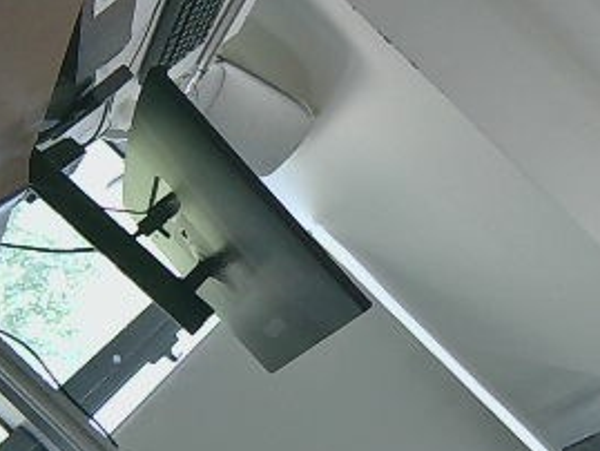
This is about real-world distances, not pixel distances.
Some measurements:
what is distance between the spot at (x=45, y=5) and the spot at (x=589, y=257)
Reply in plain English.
Just about 6.0 ft.

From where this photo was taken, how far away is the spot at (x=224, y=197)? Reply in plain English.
Maybe 3.5 ft.

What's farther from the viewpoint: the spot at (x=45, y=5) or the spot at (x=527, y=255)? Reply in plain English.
The spot at (x=527, y=255), it's more distant.

